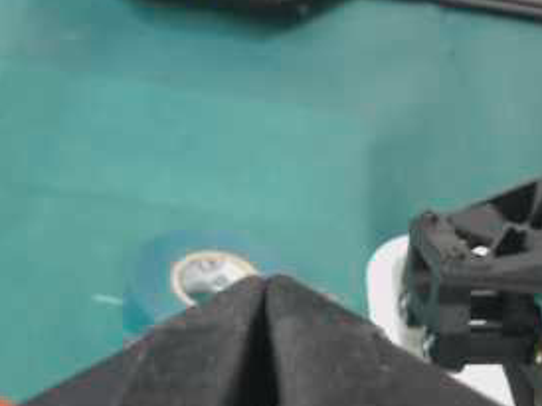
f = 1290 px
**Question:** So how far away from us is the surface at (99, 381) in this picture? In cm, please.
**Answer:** I'd estimate 8.2 centimeters.

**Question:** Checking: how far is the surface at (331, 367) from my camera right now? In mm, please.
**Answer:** Approximately 84 millimeters.

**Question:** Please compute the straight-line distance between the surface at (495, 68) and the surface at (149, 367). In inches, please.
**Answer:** Looks like 26.0 inches.

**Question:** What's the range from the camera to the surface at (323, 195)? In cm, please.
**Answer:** It's 60.9 centimeters away.

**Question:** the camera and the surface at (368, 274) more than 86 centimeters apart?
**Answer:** No.

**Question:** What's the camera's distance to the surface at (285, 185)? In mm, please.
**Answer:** It's about 610 millimeters away.

